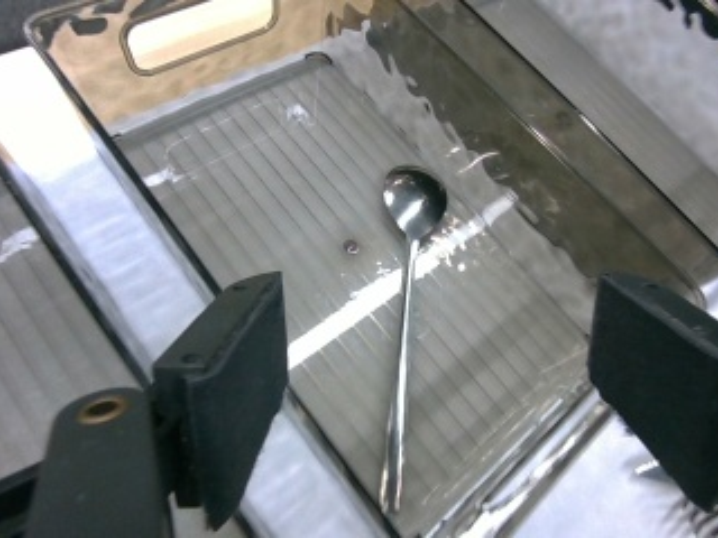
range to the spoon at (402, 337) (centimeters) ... 24.4
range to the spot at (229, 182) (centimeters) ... 27.5
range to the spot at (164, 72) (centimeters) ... 26.9
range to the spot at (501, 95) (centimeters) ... 22.2
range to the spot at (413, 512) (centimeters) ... 21.1
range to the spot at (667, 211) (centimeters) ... 20.3
